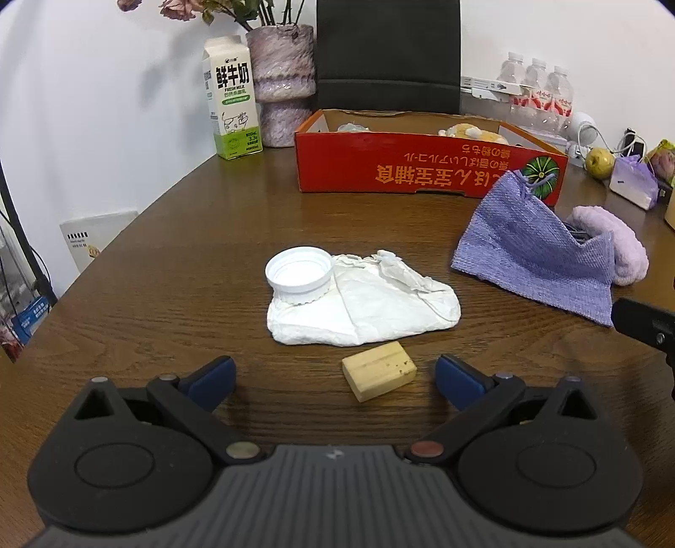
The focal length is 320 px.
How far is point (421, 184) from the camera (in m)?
0.330
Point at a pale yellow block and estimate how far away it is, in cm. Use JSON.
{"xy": [373, 372], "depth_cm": 14.3}
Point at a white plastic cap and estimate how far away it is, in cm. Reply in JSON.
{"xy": [298, 275], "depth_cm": 18.2}
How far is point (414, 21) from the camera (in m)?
0.387
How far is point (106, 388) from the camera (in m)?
0.074
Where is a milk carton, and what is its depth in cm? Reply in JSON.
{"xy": [226, 63], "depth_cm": 41.2}
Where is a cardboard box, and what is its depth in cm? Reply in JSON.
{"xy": [401, 154], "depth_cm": 31.0}
